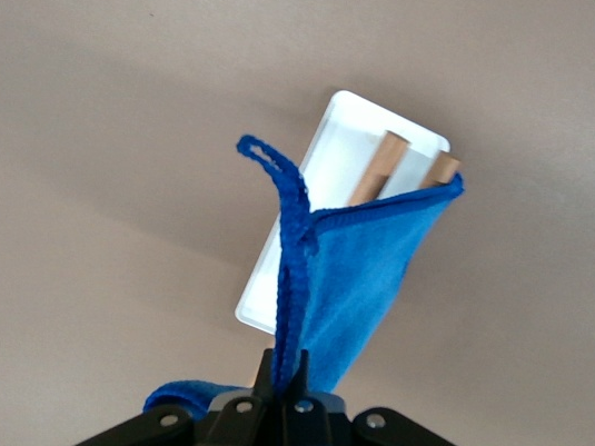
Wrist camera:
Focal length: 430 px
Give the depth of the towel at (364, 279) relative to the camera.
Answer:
23.4 cm
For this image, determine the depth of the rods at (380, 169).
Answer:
23.9 cm
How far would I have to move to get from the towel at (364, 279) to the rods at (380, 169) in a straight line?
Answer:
6.2 cm
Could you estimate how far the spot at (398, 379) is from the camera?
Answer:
45.6 cm
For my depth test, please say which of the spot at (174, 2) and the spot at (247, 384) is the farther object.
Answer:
The spot at (247, 384)
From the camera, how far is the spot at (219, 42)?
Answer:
35.3 cm
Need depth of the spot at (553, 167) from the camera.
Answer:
36.8 cm
